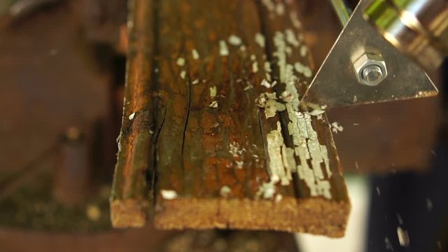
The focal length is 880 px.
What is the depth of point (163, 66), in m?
0.316
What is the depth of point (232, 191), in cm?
26.7
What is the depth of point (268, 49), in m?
0.333
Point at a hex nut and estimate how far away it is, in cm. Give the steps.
Position in the image: (369, 66)
Edges: (355, 70), (386, 67)
Size in pixels = √((386 - 355)² + (70 - 67)²) = 31 px
Real size ≈ 1.0 cm
Depth = focal length × real size / size in pixels = 880 × 1.0 / 31 = 28.4 cm
